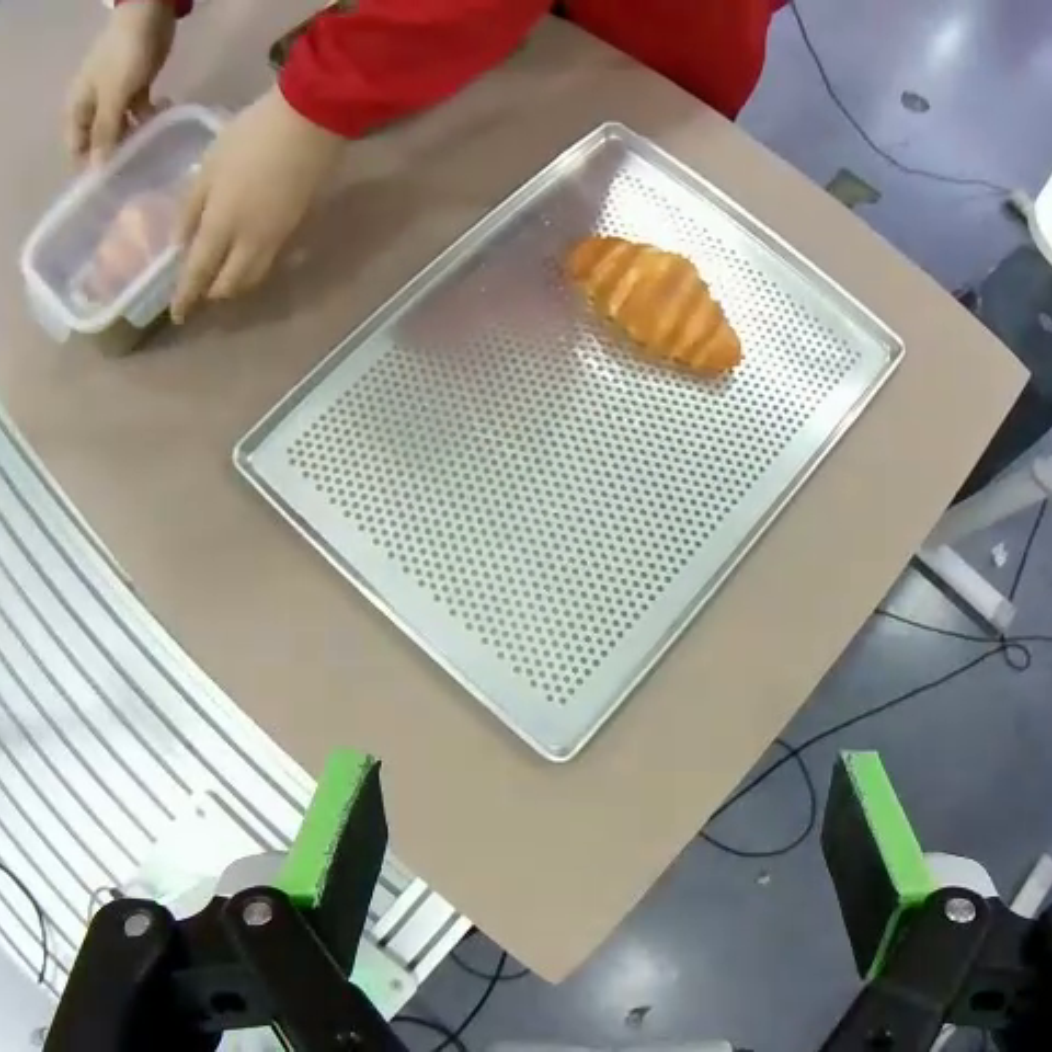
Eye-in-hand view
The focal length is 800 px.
the croissant-shaped bread located at column 641, row 286 width, estimated: 6.6cm
the perforated silver tray depth (from camera): 52.9cm
the croissant-shaped bread located at column 641, row 286 camera distance: 52.3cm
physical length of the croissant-shaped bread located at column 641, row 286: 14.0cm
